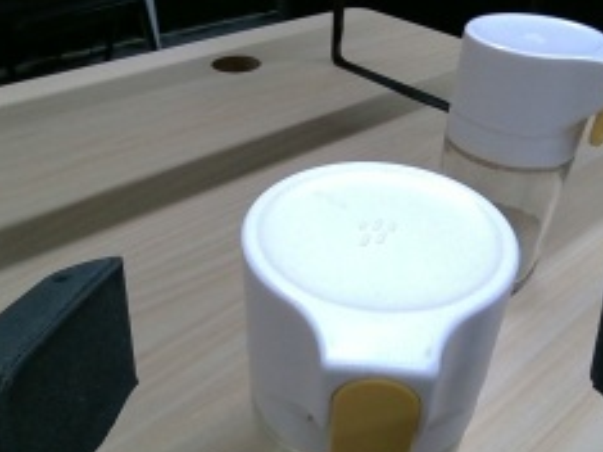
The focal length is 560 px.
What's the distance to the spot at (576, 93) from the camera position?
Approx. 0.228 meters
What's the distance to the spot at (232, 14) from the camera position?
Approx. 2.753 meters
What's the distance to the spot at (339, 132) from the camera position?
Approx. 0.398 meters
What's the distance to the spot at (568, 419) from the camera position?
Approx. 0.215 meters
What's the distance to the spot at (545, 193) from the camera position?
Approx. 0.260 meters
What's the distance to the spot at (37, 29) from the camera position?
Approx. 1.489 meters
